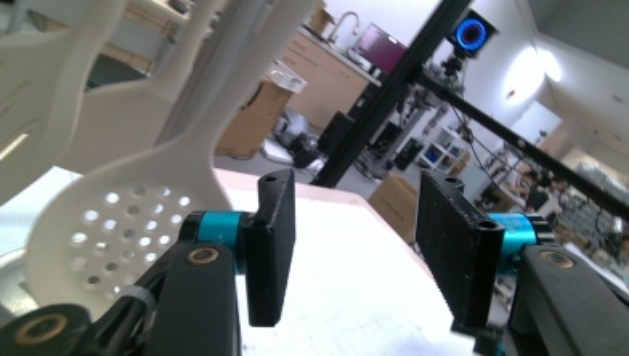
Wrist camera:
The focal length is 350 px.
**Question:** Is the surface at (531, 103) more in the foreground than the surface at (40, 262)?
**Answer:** No

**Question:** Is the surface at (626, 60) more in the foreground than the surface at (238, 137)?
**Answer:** No

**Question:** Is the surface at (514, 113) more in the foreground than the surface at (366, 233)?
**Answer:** No

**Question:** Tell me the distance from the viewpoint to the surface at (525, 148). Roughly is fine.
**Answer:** 4 feet

